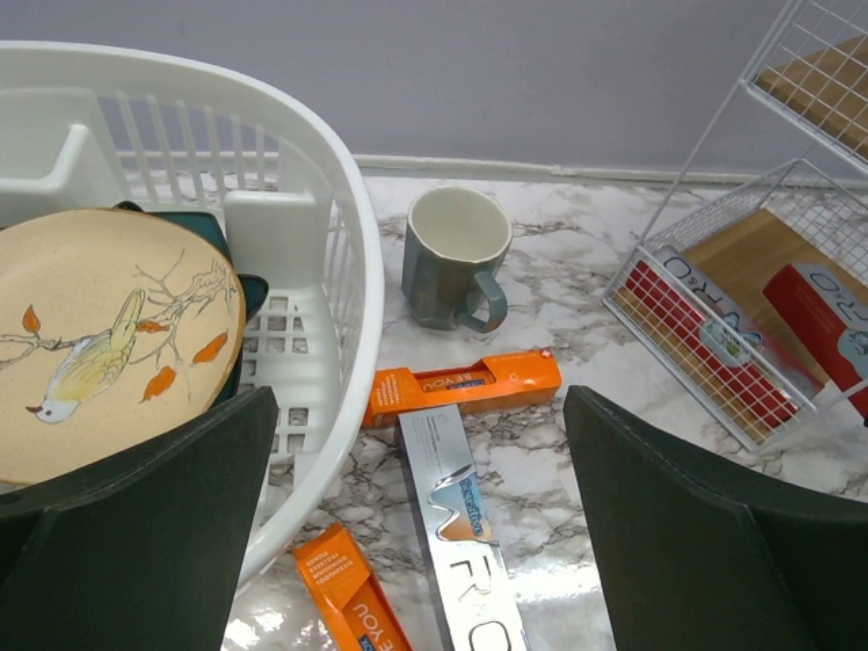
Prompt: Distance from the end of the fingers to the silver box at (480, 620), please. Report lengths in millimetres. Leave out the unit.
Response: 242

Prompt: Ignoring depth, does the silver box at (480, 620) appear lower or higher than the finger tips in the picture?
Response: lower

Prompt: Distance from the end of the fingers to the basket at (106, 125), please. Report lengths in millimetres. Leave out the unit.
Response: 417

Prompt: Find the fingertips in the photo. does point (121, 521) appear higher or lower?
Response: lower

